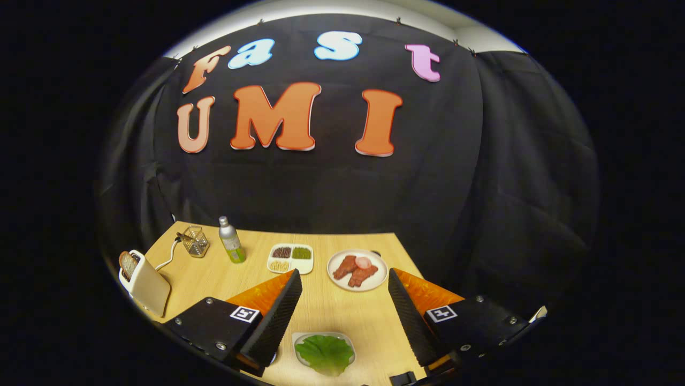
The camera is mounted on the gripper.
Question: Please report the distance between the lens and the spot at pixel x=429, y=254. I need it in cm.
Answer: 88.1 cm

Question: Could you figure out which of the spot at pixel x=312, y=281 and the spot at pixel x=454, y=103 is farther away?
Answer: the spot at pixel x=454, y=103

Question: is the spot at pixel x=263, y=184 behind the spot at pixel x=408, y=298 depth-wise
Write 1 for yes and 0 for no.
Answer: 1

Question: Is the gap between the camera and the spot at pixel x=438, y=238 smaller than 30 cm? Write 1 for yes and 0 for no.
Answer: 0

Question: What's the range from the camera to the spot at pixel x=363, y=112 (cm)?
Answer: 55.7 cm

